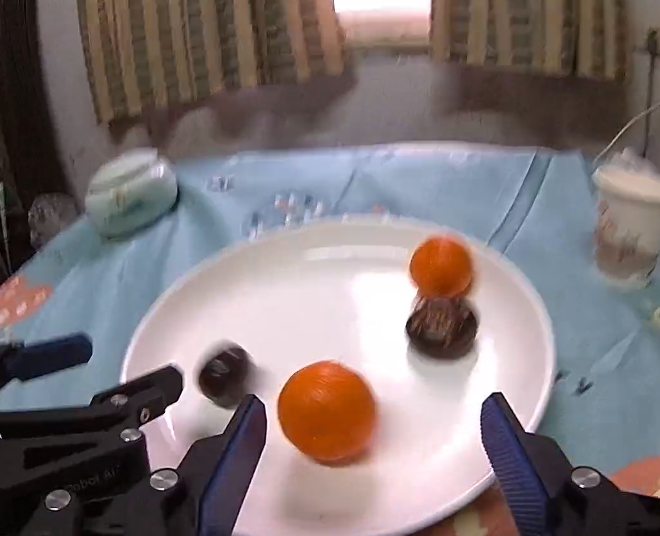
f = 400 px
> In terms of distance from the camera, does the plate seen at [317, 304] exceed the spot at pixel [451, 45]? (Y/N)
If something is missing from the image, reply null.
N
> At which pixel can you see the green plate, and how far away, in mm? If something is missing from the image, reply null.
null
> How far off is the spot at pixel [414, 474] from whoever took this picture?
161 mm
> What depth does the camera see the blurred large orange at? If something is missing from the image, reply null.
163 mm
